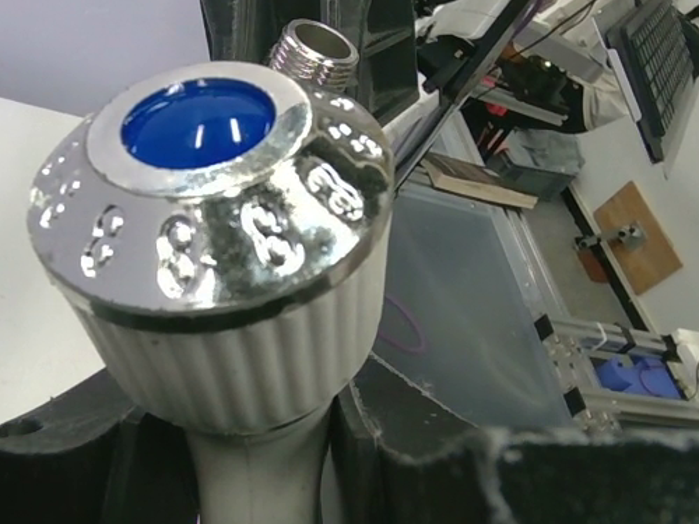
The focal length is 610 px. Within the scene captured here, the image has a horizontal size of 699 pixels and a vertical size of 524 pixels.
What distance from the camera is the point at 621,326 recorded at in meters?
1.00

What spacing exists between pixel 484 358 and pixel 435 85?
1.358ft

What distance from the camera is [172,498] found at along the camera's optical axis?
0.283 feet

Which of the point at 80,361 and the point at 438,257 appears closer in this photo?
the point at 80,361

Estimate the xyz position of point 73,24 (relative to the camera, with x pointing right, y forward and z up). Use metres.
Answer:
(-0.347, 0.718, 0.299)

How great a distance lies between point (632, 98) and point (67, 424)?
0.69 meters

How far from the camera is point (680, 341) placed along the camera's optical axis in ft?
3.36

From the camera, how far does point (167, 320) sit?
5.6 centimetres

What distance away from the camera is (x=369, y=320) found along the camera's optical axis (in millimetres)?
73

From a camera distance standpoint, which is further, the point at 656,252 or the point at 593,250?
the point at 593,250

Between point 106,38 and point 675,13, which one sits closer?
point 106,38

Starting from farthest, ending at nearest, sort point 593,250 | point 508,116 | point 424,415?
point 593,250 > point 508,116 > point 424,415

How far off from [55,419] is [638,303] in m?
2.85

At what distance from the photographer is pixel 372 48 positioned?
0.20 m

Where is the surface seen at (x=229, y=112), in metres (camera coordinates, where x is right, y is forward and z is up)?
(-0.013, 0.066, 0.017)

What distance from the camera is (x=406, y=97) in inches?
8.73

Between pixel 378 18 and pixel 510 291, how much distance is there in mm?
811

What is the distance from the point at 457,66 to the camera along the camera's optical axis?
56.1 cm

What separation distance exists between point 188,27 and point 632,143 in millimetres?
2476

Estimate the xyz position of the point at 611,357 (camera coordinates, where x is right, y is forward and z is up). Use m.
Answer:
(0.392, 0.963, -0.143)

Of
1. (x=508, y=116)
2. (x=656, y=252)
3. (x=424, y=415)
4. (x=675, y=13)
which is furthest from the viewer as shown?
(x=656, y=252)

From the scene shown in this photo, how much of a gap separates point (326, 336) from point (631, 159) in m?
2.98

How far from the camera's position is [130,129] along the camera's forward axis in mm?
65
